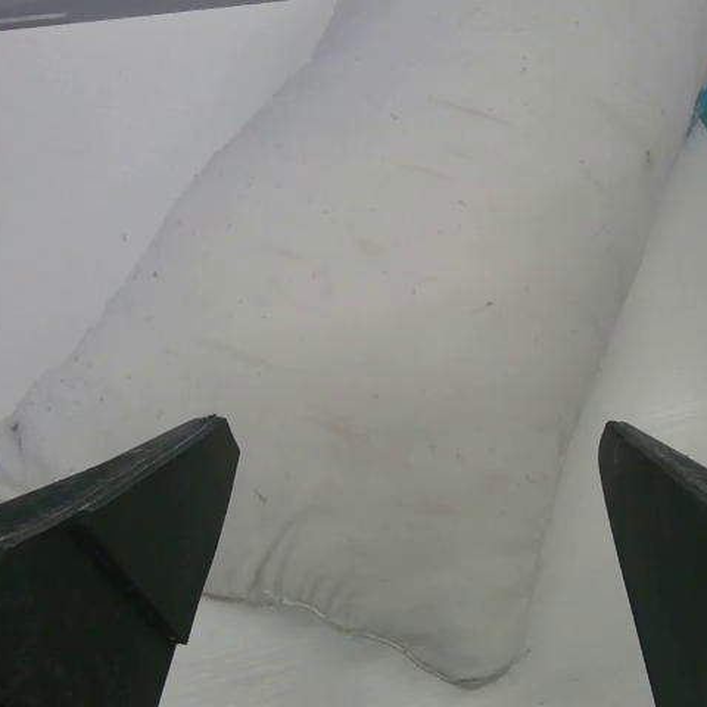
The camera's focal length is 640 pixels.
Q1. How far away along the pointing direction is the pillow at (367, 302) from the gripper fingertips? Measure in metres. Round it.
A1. 0.14 m in the pointing direction.

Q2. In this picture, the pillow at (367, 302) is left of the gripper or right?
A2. Left.

